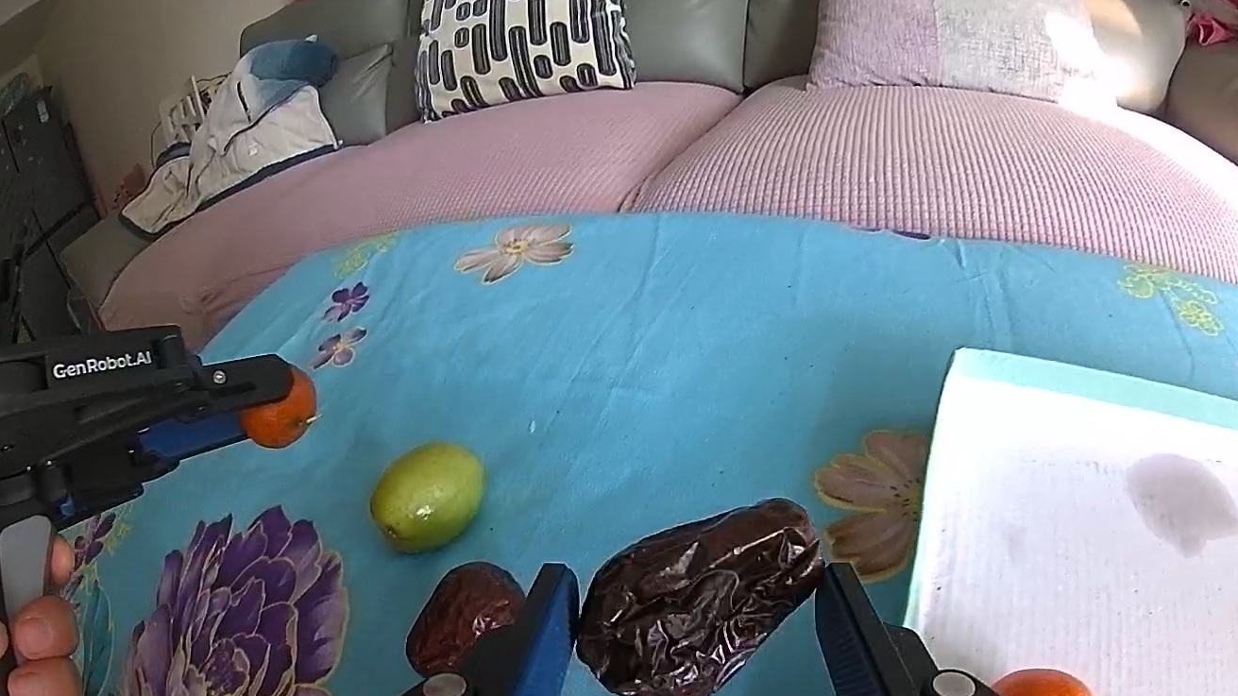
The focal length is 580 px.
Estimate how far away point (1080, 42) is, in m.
0.481
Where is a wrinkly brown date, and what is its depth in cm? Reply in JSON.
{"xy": [476, 599], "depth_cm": 16.6}
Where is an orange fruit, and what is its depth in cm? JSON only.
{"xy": [1048, 693], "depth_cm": 11.1}
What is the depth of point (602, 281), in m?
0.334
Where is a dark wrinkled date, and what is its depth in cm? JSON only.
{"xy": [686, 603], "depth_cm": 10.6}
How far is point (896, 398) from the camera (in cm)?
23.9
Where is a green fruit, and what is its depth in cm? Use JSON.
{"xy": [423, 501], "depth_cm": 20.4}
